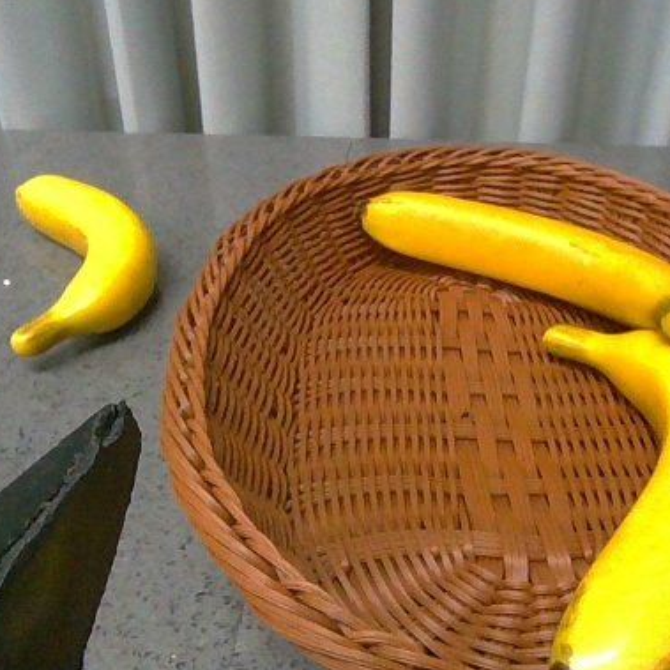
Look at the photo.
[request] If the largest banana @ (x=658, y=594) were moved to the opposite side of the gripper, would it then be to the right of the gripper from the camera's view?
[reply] no
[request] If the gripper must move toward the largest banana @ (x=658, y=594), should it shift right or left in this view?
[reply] right
